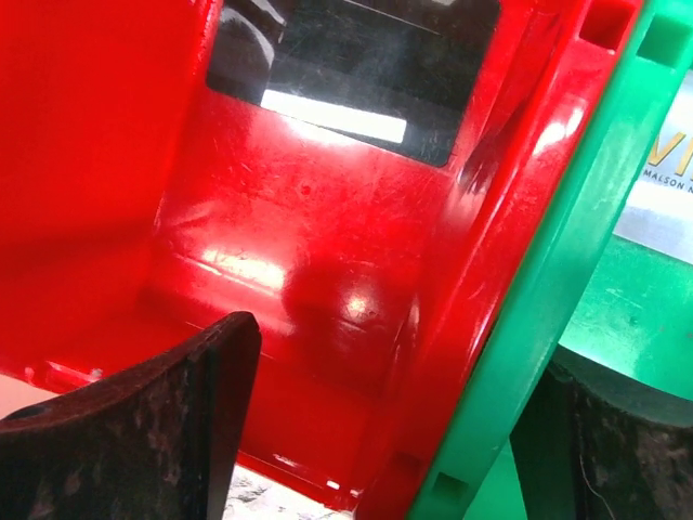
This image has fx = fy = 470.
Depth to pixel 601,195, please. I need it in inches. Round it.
3 inches
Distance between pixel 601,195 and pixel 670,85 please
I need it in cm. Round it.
2 centimetres
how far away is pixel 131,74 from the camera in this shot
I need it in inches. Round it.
5 inches
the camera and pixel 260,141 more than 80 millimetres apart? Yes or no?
yes
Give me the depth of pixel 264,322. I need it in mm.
175 millimetres
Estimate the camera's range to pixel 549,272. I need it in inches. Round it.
3 inches
